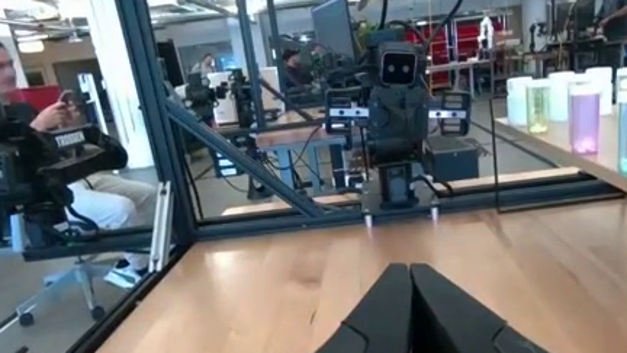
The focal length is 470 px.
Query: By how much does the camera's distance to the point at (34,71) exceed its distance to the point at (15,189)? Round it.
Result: 356 cm.
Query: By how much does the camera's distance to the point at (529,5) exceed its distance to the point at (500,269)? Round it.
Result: 374 cm.
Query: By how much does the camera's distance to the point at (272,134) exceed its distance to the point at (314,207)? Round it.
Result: 123 cm.
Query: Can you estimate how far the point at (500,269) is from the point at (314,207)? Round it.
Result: 34 cm.
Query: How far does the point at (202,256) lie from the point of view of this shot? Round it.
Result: 75 cm.
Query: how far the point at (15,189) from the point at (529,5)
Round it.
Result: 457 cm.
